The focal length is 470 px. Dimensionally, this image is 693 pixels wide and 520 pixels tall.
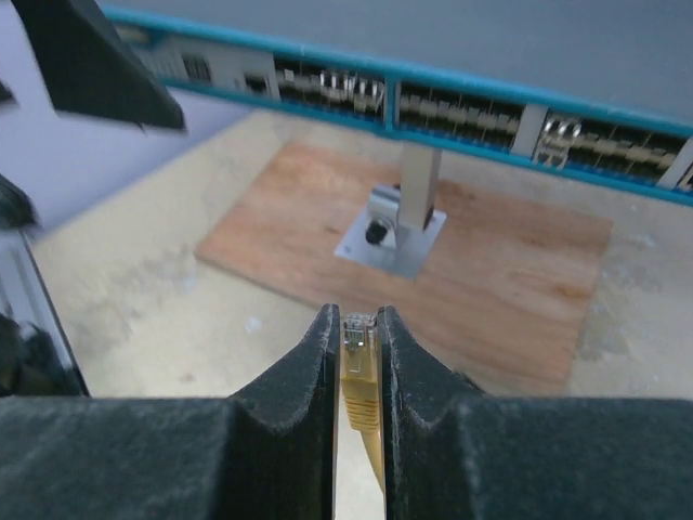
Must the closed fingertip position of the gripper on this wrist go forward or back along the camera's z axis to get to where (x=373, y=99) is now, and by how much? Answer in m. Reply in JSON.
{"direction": "forward", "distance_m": 0.079}

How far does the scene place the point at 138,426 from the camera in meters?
0.034

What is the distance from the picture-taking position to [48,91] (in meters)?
0.228

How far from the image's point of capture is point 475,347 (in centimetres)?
44.6

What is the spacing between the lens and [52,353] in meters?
0.539

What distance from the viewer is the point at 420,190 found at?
0.440 m

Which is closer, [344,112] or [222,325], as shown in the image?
[344,112]

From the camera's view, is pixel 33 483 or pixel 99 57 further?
pixel 99 57

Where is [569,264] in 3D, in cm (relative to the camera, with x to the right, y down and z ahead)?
(23.2, 0.5, 47.9)

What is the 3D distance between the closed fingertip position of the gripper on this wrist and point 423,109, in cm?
13.3

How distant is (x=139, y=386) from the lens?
0.502 m

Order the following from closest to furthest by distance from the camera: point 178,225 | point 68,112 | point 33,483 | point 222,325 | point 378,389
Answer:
1. point 33,483
2. point 378,389
3. point 68,112
4. point 222,325
5. point 178,225

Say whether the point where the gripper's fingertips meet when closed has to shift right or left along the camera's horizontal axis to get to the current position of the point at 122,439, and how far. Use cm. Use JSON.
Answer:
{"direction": "left", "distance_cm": 2.0}

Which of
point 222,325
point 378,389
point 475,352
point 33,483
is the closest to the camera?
point 33,483

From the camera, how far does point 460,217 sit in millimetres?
542

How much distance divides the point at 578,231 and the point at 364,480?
33.9 cm

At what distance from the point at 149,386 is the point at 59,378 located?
4.12 inches

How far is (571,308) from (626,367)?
71mm

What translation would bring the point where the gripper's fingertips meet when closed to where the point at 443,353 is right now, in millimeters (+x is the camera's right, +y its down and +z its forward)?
(90, 62, 302)

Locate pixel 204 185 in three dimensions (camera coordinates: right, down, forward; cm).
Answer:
(-20.1, -10.5, 67.5)

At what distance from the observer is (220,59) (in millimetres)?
251

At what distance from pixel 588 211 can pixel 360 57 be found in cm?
41.1

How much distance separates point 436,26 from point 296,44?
7.1cm

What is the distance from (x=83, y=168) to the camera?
671 millimetres

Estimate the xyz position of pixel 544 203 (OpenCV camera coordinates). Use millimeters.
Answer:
(231, -66, 540)

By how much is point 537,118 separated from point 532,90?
15 millimetres

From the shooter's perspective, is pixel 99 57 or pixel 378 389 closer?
pixel 378 389
